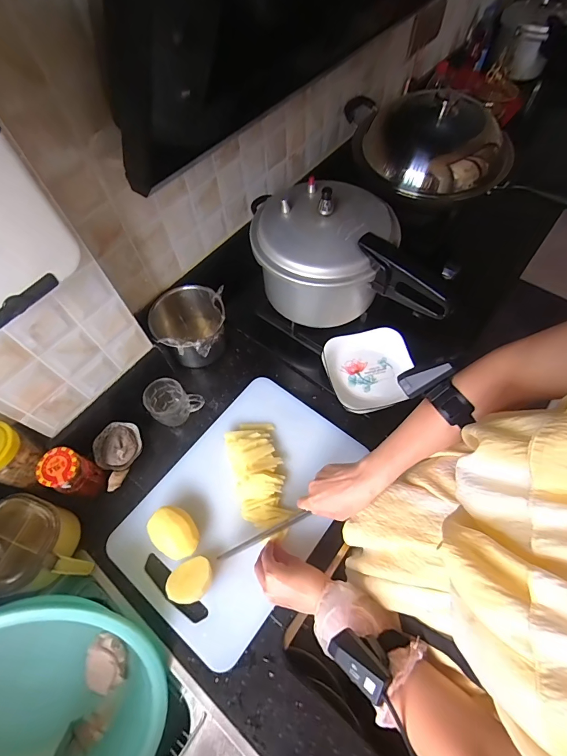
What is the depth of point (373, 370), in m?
0.721
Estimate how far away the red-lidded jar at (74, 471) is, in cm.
62.9
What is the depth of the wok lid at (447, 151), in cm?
87.1
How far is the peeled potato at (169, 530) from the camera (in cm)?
61.0
